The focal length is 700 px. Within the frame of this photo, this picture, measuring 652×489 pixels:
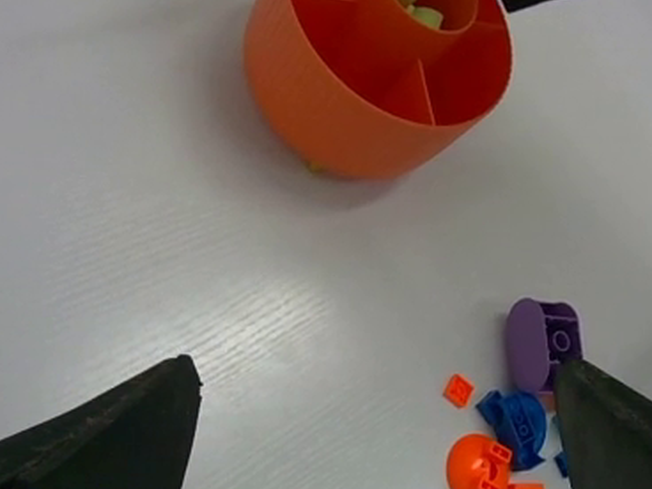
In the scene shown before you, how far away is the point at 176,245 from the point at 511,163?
26.6 centimetres

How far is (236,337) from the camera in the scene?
1.275 ft

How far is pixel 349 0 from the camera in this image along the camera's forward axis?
1.242 feet

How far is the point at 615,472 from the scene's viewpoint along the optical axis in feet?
0.331

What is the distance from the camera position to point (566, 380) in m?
0.136

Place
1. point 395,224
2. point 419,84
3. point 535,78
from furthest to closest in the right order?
point 535,78 → point 395,224 → point 419,84

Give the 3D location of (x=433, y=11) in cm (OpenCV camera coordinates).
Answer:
(6.2, -13.4, 40.4)

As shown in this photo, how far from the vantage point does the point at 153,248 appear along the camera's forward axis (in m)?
0.387

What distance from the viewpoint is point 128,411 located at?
0.384ft

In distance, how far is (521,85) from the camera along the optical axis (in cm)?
55.9

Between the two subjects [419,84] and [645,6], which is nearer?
[419,84]

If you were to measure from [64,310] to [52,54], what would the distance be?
14.5 centimetres

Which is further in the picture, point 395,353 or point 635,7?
point 635,7

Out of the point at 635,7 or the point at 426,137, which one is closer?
the point at 426,137

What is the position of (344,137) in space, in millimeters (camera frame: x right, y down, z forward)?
(11, -59, 390)

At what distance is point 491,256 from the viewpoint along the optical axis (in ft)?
1.590

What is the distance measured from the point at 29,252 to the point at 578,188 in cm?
39.9

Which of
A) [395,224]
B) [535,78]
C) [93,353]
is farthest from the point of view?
[535,78]

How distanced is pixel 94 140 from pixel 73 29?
69 millimetres

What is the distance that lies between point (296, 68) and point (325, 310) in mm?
139

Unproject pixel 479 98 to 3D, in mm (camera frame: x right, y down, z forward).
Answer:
(96, -91, 431)

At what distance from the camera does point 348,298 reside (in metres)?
0.426

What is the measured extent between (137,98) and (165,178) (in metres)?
0.050
